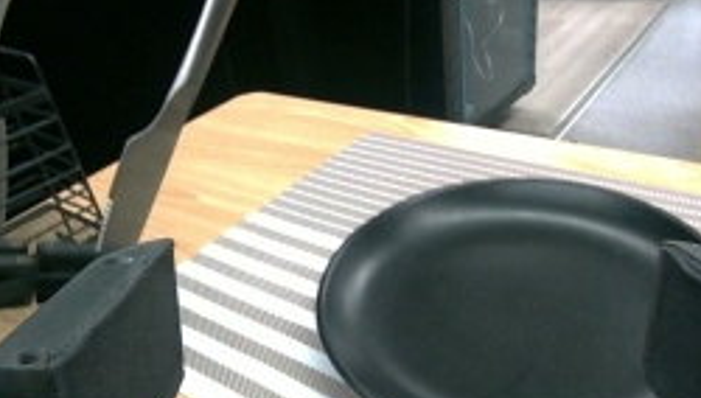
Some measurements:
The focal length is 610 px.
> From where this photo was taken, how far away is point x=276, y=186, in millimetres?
roughly 492mm
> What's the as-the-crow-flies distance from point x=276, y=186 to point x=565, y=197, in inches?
roughly 8.8in
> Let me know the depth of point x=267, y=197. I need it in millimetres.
roughly 479mm
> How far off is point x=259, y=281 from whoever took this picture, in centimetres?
roughly 38.6cm
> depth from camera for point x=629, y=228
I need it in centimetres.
roughly 35.0cm
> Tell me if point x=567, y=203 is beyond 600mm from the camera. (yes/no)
no
